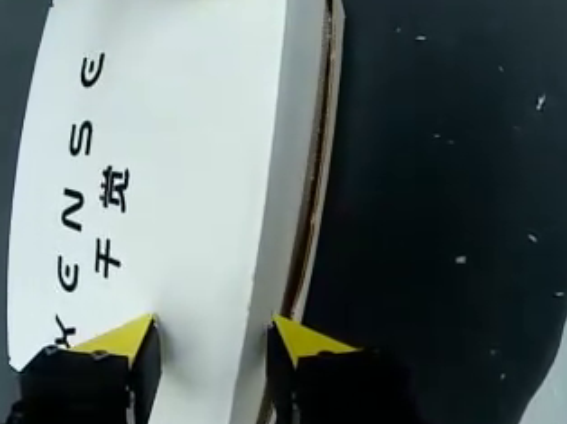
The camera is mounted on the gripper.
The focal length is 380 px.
[request] What's the z-distance of the point at 311,105 from the camera, in centimetres? Answer in JSON.
[reply] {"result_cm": 10.9}
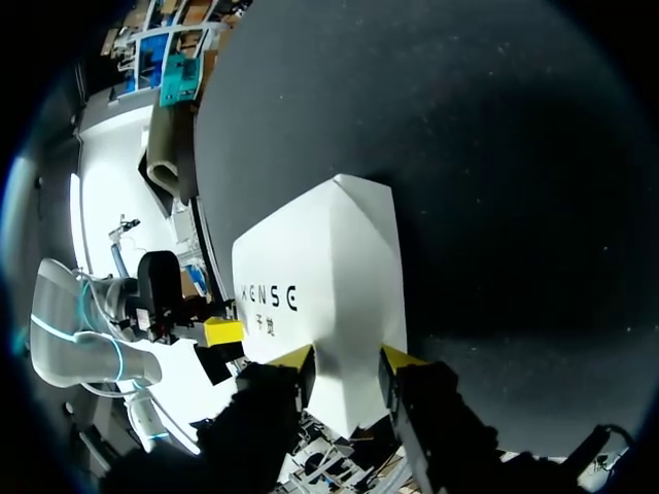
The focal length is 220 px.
[request] What's the z-distance of the white box @ 330,279 from the camera, in centimetres? Answer in JSON.
[reply] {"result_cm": 10.0}
